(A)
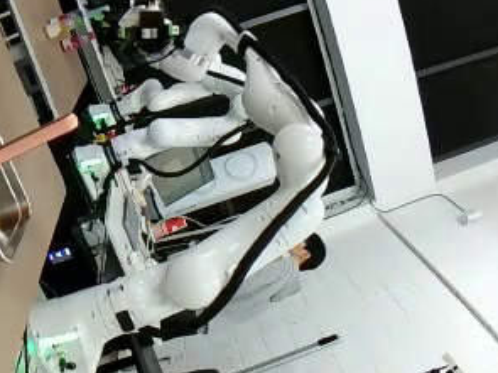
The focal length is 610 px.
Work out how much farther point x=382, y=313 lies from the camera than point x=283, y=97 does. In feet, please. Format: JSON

{"estimate_ft": 9.0}

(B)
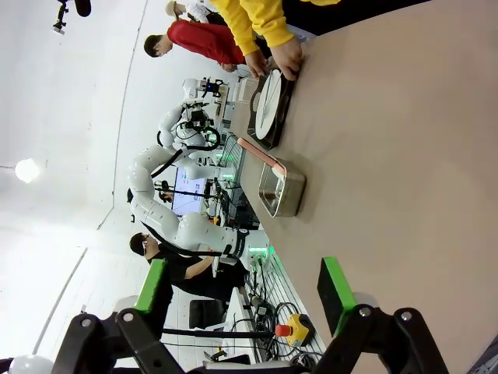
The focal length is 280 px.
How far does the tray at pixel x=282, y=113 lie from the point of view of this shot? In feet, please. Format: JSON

{"estimate_ft": 2.8}

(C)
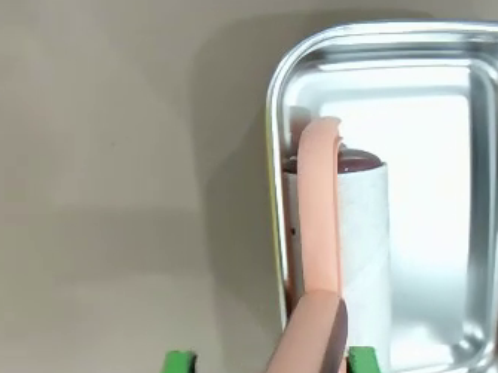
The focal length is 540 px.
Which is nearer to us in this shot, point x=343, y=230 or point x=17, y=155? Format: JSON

{"estimate": "point x=343, y=230"}

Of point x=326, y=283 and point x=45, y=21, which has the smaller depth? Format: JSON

{"estimate": "point x=326, y=283"}

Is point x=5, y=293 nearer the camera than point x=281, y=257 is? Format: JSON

{"estimate": false}

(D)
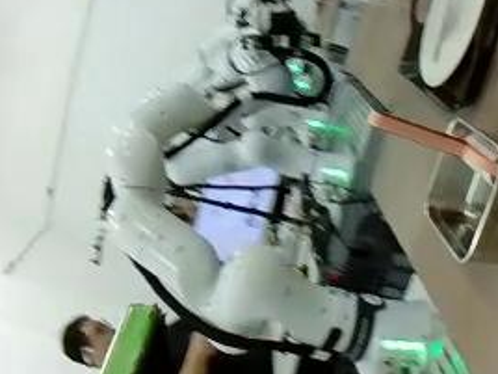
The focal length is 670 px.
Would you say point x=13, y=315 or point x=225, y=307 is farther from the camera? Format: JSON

{"estimate": "point x=13, y=315"}

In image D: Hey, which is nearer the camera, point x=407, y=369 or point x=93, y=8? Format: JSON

{"estimate": "point x=407, y=369"}

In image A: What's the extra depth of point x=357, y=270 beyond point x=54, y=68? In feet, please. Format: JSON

{"estimate_ft": 8.0}

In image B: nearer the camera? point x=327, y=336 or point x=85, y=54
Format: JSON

{"estimate": "point x=327, y=336"}

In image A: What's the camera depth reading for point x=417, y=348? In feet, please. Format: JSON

{"estimate_ft": 11.8}

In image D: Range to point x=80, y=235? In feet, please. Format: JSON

{"estimate_ft": 16.5}

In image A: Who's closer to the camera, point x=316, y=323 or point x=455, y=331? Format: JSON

{"estimate": "point x=455, y=331"}

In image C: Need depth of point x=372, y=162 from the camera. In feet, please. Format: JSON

{"estimate_ft": 0.7}

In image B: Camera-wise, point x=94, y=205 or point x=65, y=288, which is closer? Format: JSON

{"estimate": "point x=65, y=288"}

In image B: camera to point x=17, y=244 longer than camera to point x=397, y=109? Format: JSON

{"estimate": true}

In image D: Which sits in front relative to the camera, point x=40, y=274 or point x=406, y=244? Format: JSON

{"estimate": "point x=406, y=244"}

